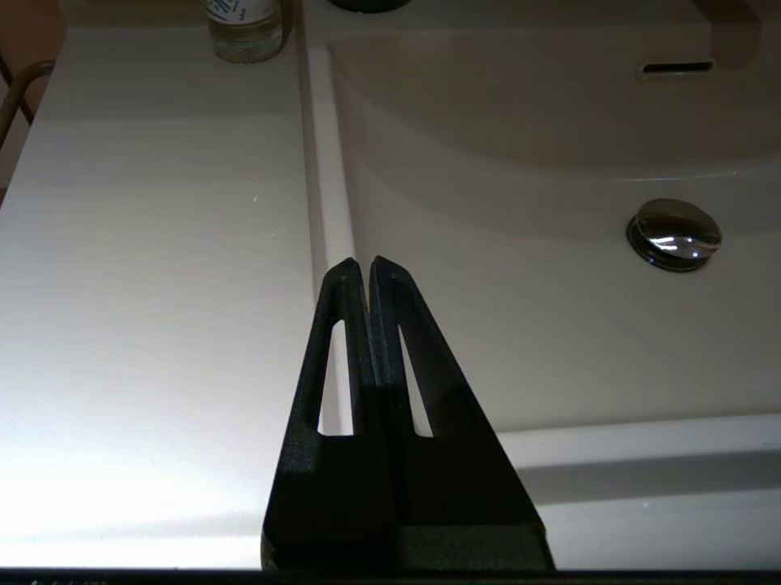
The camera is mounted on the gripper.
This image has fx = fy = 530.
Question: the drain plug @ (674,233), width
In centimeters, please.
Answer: 6.9 centimeters.

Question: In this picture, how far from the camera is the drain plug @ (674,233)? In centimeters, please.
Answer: 45.4 centimeters.

